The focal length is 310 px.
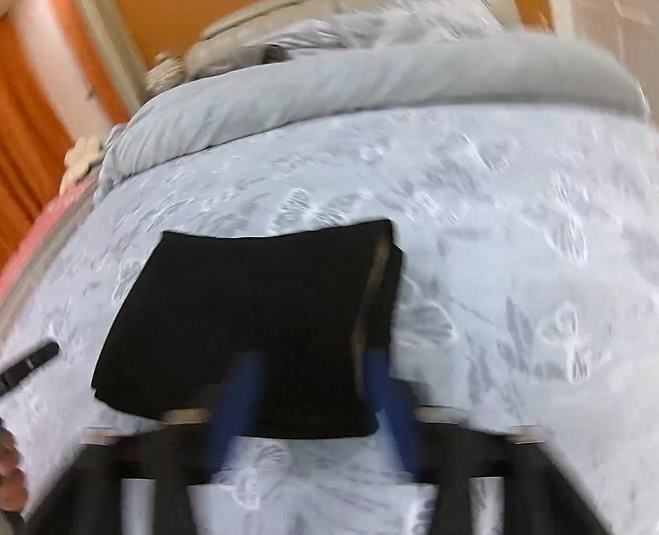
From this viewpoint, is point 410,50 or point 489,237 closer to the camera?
point 489,237

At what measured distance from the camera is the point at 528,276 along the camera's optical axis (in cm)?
24.5

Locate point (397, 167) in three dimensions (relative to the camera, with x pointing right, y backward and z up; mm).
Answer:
(100, -432, 147)

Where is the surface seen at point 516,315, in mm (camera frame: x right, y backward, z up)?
(158, -224, -38)

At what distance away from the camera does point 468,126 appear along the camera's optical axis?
48.4cm

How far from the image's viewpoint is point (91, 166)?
5.282 feet

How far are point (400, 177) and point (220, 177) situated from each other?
0.38 meters

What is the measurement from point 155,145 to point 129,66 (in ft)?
4.92

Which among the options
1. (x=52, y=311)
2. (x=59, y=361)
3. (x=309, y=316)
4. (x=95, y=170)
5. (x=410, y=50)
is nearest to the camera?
(x=309, y=316)

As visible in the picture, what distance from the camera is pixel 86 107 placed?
1402 mm

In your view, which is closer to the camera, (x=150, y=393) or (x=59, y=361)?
(x=150, y=393)

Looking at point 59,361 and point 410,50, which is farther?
point 410,50

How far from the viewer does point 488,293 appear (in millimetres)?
247

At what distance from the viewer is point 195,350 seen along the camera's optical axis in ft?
0.74

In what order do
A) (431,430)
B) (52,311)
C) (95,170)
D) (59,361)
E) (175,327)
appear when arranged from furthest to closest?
(95,170)
(52,311)
(59,361)
(175,327)
(431,430)

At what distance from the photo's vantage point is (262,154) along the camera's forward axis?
24.59 inches

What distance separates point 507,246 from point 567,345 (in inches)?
4.73

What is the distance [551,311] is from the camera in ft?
0.70

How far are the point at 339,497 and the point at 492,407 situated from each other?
0.403 feet

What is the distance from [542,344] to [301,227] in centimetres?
29.9

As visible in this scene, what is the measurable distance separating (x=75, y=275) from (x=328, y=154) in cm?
62.4

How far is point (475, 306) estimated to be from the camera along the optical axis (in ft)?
0.80

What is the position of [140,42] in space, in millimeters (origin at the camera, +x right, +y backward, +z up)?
(-1340, -1484, 1682)
